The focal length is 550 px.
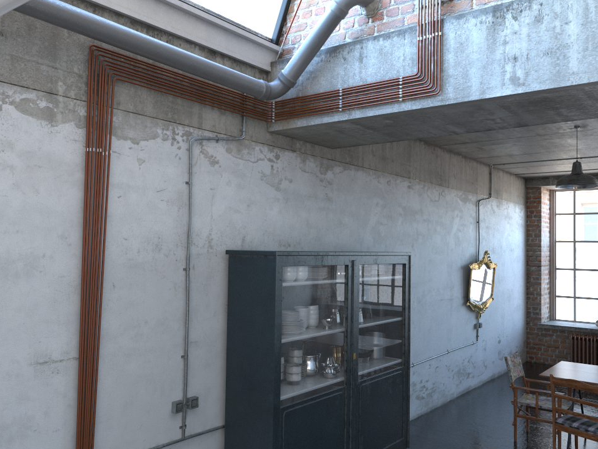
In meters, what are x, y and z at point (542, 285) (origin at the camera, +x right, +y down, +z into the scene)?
(5.12, 1.28, 11.61)

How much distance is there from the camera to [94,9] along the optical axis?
3899 millimetres

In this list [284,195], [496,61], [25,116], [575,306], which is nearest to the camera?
[25,116]

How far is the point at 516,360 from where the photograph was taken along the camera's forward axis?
23.5 feet

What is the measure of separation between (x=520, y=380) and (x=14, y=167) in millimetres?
9238

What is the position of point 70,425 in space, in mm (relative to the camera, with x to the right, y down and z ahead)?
(-1524, 1339, 3716)

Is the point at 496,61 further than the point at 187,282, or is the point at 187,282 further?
the point at 187,282

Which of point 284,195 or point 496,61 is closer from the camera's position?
point 496,61

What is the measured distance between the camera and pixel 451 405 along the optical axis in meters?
8.29

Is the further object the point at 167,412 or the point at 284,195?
the point at 284,195

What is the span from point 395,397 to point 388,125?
2.97 metres

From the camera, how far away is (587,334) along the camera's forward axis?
11.0 meters

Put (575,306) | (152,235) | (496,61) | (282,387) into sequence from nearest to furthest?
(496,61) → (152,235) → (282,387) → (575,306)

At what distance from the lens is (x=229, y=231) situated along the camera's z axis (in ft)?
16.0

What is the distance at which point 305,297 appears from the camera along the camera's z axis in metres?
4.81

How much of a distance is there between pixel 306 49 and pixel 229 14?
2.52ft

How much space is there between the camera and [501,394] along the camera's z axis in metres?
8.94

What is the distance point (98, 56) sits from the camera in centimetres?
392

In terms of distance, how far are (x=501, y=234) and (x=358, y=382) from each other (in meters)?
6.24

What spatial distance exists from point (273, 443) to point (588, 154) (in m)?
7.19

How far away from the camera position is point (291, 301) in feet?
15.3

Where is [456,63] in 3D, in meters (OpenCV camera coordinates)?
(1.18, -1.20, 4.14)

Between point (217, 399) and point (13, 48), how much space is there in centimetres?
308
